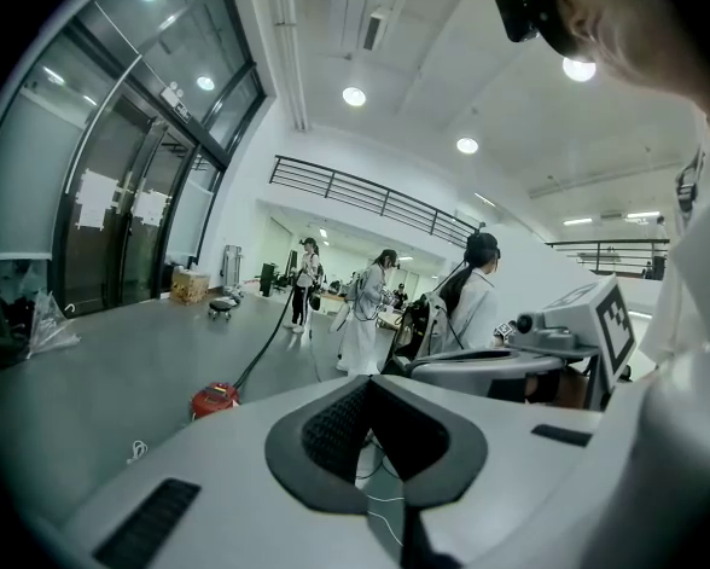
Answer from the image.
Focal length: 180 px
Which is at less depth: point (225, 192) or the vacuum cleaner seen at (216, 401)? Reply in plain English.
The vacuum cleaner seen at (216, 401), by the look of it.
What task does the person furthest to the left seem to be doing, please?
Vacuuming the floor
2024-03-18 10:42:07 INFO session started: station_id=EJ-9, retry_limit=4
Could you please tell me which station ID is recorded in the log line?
The station ID recorded in the log line is EJ-9.
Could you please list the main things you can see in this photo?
I can see several people, some wearing backpacks, a red vacuum cleaner with a long hose, large glass doors, a cardboard box, ceiling lights and a black-and-white square marker.
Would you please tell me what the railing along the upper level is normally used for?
It is normally used to keep people from falling off the edge of the upper level.
